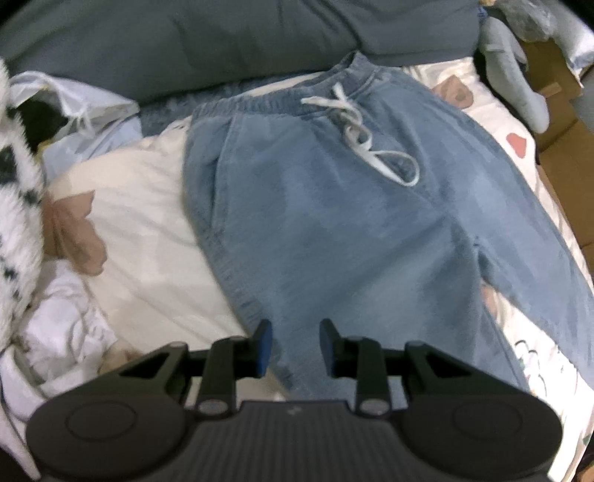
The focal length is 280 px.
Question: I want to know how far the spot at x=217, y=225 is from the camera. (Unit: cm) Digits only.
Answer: 24.2

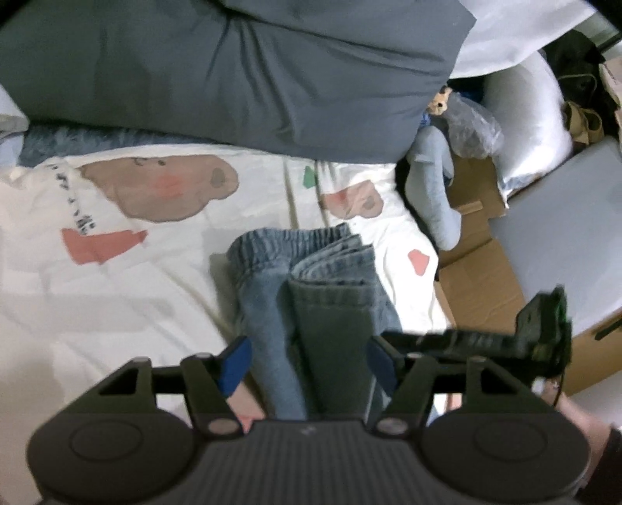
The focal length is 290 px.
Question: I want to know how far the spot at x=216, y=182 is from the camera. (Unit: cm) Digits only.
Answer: 33.7

